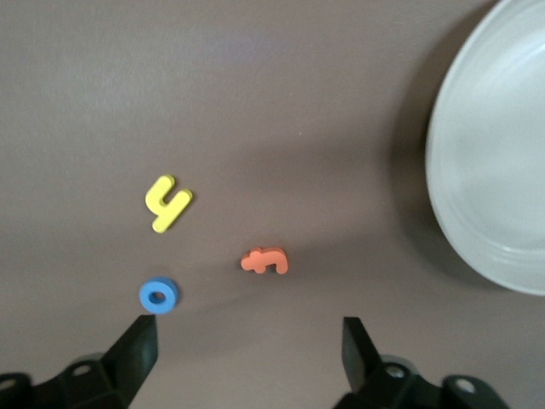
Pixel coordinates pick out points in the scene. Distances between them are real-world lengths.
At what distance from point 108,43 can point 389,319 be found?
0.860 ft

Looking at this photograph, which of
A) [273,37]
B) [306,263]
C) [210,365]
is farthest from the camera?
[210,365]

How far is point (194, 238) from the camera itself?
0.225m

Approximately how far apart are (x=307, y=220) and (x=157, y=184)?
101 millimetres

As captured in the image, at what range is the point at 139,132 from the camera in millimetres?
206

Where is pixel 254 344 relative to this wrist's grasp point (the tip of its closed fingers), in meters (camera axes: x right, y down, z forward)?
(-0.005, 0.045, 0.084)

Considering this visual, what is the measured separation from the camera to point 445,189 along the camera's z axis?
20.7 cm

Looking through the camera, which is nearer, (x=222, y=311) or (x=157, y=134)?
(x=157, y=134)

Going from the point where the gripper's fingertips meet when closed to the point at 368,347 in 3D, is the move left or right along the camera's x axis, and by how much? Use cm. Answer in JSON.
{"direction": "right", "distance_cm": 4.6}

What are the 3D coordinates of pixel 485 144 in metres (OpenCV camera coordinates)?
(0.134, -0.039, 0.207)

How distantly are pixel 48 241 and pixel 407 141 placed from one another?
24.9 cm

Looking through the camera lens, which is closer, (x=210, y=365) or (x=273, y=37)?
(x=273, y=37)

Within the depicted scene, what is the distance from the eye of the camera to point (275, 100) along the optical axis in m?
0.202

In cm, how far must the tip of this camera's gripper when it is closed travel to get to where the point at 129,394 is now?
6.1

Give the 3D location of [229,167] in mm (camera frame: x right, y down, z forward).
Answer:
(-29, -25, 213)

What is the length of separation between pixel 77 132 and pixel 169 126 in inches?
2.29

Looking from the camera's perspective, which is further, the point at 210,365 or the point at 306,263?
the point at 210,365

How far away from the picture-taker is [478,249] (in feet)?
0.711

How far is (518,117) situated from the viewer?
0.668 feet

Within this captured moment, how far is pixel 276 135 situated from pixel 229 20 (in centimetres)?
7.2

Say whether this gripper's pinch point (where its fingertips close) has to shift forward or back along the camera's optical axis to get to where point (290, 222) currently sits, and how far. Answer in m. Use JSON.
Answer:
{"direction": "forward", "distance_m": 0.059}

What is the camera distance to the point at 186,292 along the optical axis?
0.772 ft

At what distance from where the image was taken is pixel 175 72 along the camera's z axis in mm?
197

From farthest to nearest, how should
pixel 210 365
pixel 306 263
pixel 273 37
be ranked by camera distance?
1. pixel 210 365
2. pixel 306 263
3. pixel 273 37

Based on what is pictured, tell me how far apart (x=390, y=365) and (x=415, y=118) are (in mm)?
154

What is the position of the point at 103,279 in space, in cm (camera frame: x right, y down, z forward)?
(-12.1, 5.2, 23.2)

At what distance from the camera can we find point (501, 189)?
0.705 feet
